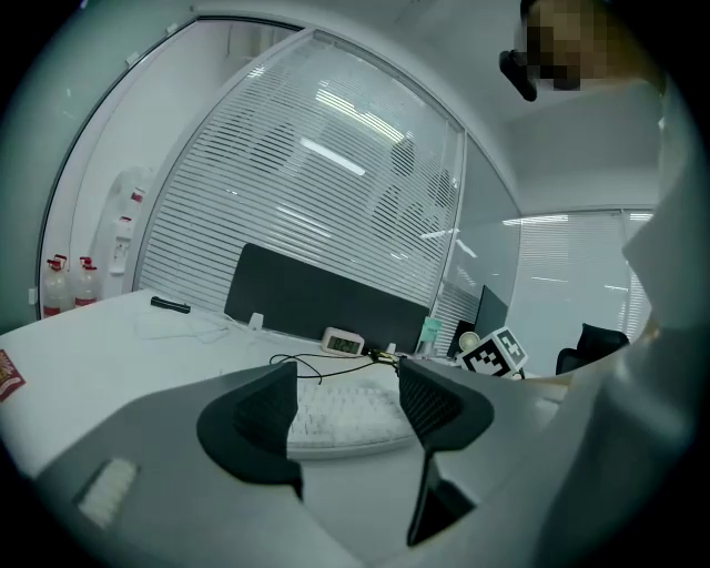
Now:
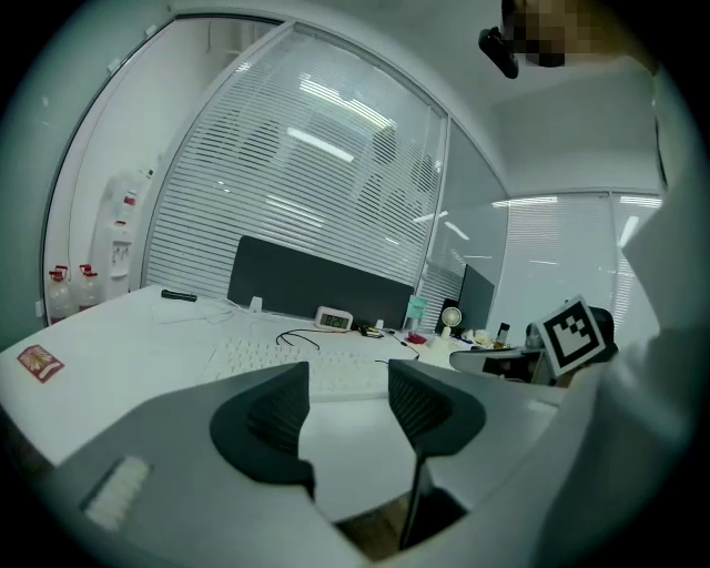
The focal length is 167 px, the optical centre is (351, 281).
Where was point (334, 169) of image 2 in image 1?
[350, 177]
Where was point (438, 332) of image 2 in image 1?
[451, 356]
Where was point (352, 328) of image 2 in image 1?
[362, 353]
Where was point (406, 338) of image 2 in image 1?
hidden
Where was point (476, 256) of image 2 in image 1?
[485, 275]
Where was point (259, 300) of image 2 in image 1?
[259, 316]
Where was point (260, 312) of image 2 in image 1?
[260, 330]
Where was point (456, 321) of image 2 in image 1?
[473, 346]
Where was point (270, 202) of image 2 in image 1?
[279, 208]
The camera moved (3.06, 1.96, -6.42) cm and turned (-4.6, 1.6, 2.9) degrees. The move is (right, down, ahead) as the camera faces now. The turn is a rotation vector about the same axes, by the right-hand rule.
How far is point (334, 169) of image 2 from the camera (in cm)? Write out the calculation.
Same point in image 1: (350, 177)
Lens distortion: too large to triangulate
Estimated depth ≈ 63.8 cm
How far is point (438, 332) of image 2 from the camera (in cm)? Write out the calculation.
Same point in image 1: (451, 356)
Lens distortion: too large to triangulate
Estimated depth ≈ 100.1 cm
